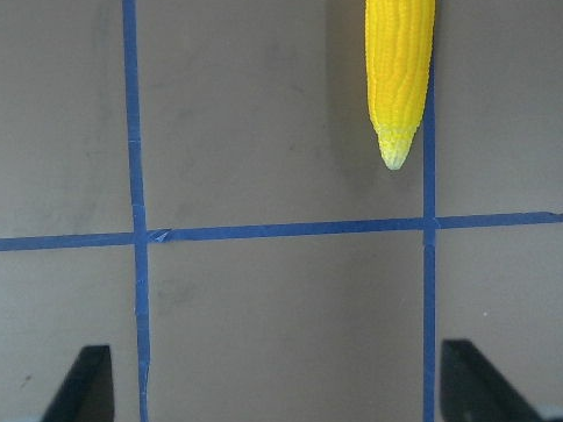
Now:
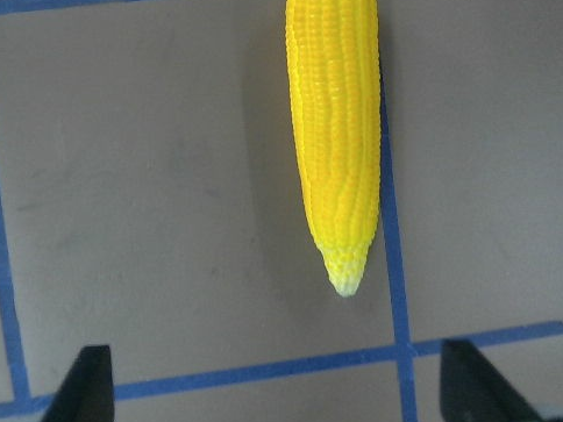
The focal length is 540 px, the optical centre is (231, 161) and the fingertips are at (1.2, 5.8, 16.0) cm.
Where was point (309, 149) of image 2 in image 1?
[379, 53]
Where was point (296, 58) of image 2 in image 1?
out of view
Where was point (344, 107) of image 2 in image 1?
[409, 22]
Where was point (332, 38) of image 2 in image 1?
out of view
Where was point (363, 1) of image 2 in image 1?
out of view
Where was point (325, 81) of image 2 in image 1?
[396, 2]
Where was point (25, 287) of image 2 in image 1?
[149, 146]
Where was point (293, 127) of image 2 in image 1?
[366, 38]
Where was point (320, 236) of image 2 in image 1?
[380, 120]
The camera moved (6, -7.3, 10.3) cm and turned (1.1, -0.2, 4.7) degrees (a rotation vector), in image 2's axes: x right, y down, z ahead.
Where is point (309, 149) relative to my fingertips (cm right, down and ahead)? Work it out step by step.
Match in image 1: (379, 53)
Lens distortion: small
Without the rotation = (379, 53) rotated by (-1.1, 0.2, -4.7) degrees = (372, 52)
Disparity in y = 52 - 149 = -97 px
Pixels from centre = 52 - 161 = -109 px
Depth = (focal length * move down - pixels from centre * move ahead) / disparity = (540 * (-7.3) - (-109) * 10.3) / (-97) = (-3942 - (-1122.7)) / (-97) = -2819.3 / (-97) = 29.1 cm
Right of the camera = (x - centre x) * depth / focal length = (309 - 231) * 29.1 / 540 = 4.2 cm
Down from the camera = (y - centre y) * depth / focal length = (149 - 161) * 29.1 / 540 = -0.6 cm
Offset = (right, down, depth) - fingertips = (4.2, -0.6, 29.1) - (1.2, 5.8, 16.0) = (3.0, -6.4, 13.1) cm
Between the fingers? no
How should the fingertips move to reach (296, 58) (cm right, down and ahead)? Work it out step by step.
Match in image 1: out of view, so can't triangulate
Depth by eye ~ 29.0 cm
Right of the camera = (x - centre x) * depth / focal length = (296 - 231) * 29.0 / 540 = 3.5 cm
Down from the camera = (y - centre y) * depth / focal length = (58 - 161) * 29.0 / 540 = -5.5 cm
Offset = (right, down, depth) - fingertips = (3.5, -5.5, 29.0) - (1.2, 5.8, 16.0) = (2.3, -11.3, 13.0) cm
Between the fingers? no
